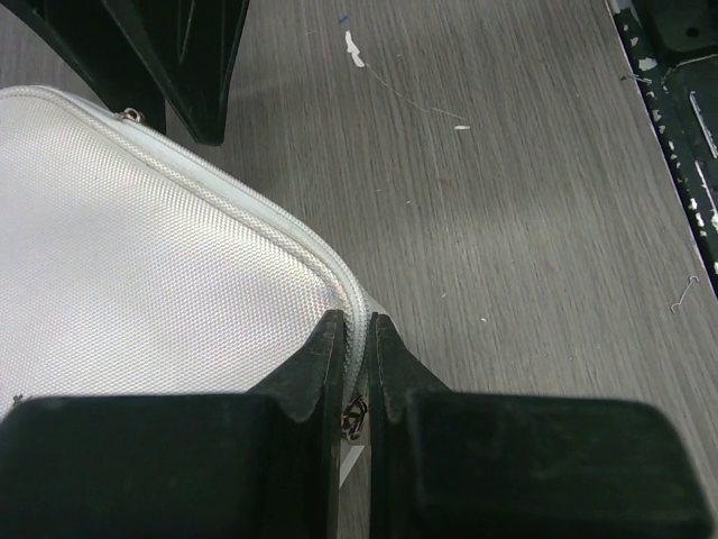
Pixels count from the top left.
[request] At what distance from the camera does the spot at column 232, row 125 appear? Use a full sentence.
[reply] From where the picture was taken, the spot at column 232, row 125 is about 28.6 centimetres away.
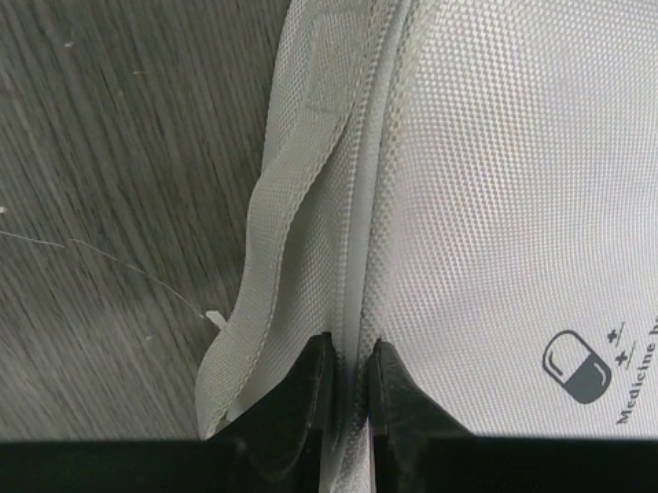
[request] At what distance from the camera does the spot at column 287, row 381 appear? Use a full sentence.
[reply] From where the picture was taken, the spot at column 287, row 381 is about 10.8 centimetres away.
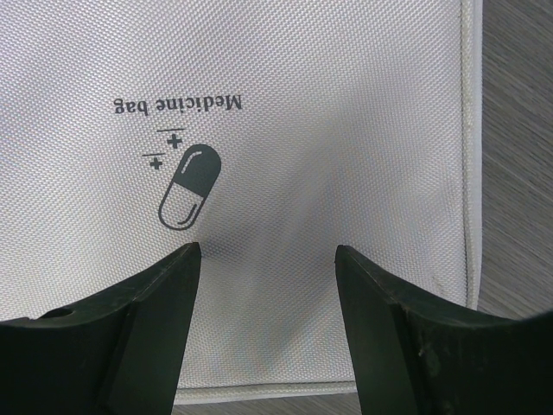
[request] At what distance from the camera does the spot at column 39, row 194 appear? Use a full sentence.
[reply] From where the picture was taken, the spot at column 39, row 194 is about 14.6 centimetres away.
